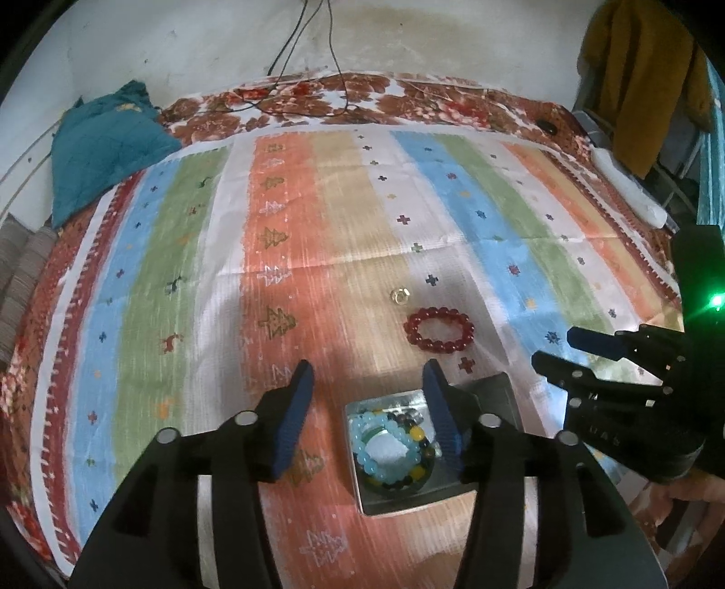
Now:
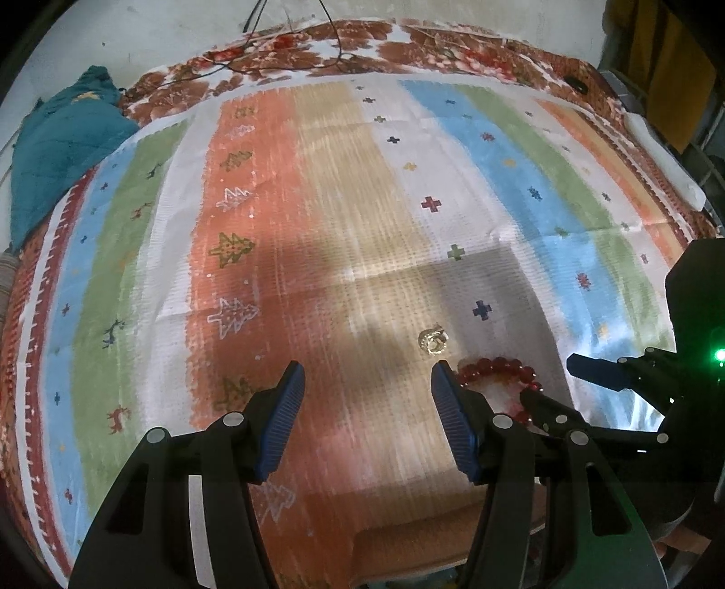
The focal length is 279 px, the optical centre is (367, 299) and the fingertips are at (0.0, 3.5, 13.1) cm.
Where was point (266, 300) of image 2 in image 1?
[296, 268]
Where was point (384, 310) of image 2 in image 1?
[369, 276]
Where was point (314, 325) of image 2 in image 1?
[326, 282]
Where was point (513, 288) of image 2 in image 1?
[453, 268]
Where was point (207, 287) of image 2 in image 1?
[256, 258]
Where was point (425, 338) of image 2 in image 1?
[394, 294]
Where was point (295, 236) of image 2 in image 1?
[315, 233]
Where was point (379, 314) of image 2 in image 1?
[366, 279]
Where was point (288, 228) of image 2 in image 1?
[310, 228]
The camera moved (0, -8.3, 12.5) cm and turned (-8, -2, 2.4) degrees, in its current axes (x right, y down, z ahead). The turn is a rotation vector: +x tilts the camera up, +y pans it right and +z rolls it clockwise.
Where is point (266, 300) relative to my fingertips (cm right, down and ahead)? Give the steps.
In image 1: (296, 268)
Lens distortion: small
Without the rotation = (296, 268) rotated by (8, 2, -2.4) degrees = (303, 231)
Parallax in y = 231 - 300 = -69 px
Pixels from centre = 231 - 299 = -68 px
Depth = (focal length * move down - pixels from centre * move ahead) / parallax = (279 * (-8.3) - (-68) * 12.5) / (-69) = (-2315.7 - (-850)) / (-69) = -1465.7 / (-69) = 21.2 cm
Right of the camera ≈ -8.1 cm
Down from the camera ≈ 0.1 cm
From the fingertips = (right, down, depth) - fingertips = (-8.1, 0.1, 21.2) - (0.0, 3.5, 13.1) = (-8.1, -3.4, 8.1) cm
Would closing now pinch that exact spot? no
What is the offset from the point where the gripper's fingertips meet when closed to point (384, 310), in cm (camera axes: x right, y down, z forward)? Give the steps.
In image 1: (369, 276)
Lens distortion: small
Without the rotation = (369, 276) rotated by (8, 2, -2.4) degrees = (377, 236)
Parallax in y = 236 - 310 = -74 px
Pixels from centre = 236 - 299 = -63 px
Depth = (focal length * move down - pixels from centre * move ahead) / parallax = (279 * (-8.3) - (-63) * 12.5) / (-74) = (-2315.7 - (-787.5)) / (-74) = -1528.2 / (-74) = 20.7 cm
Right of the camera = (x - centre x) * depth / focal length = (384 - 367) * 20.7 / 279 = 1.3 cm
Down from the camera = (y - centre y) * depth / focal length = (310 - 299) * 20.7 / 279 = 0.8 cm
From the fingertips = (right, down, depth) - fingertips = (1.3, 0.8, 20.7) - (0.0, 3.5, 13.1) = (1.3, -2.7, 7.6) cm
Would closing now pinch that exact spot? no
